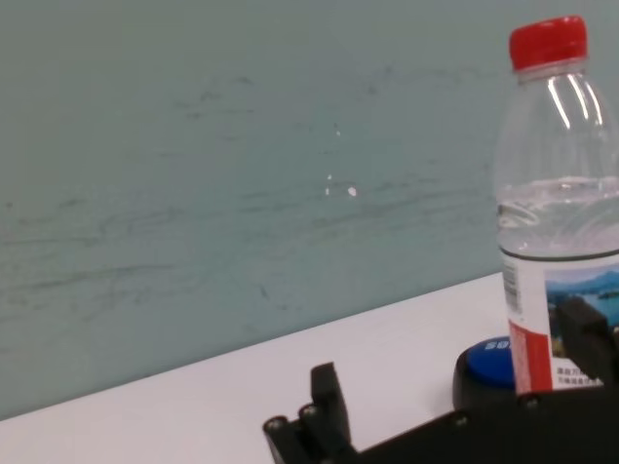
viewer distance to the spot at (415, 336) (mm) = 514
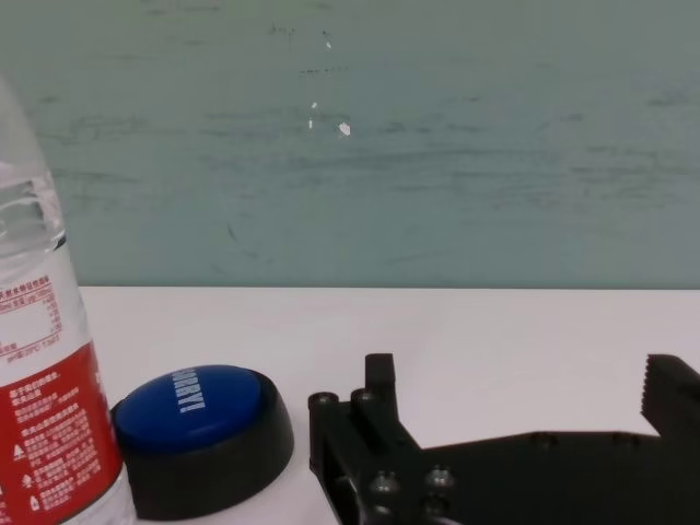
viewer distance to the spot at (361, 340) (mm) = 430
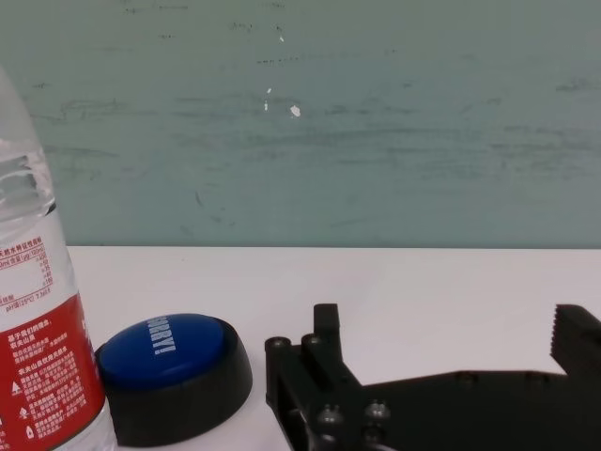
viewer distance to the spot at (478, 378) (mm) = 122
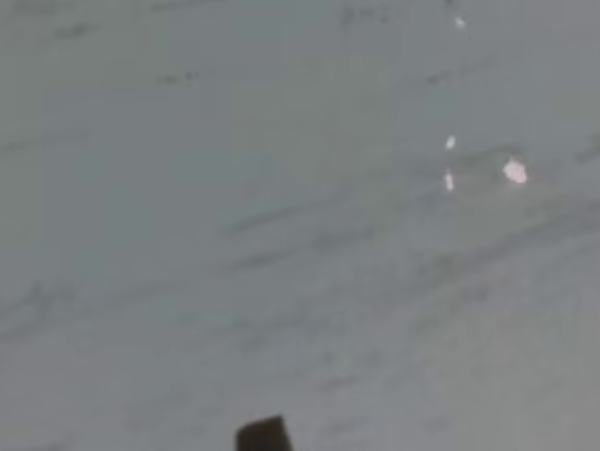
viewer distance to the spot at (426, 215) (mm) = 422
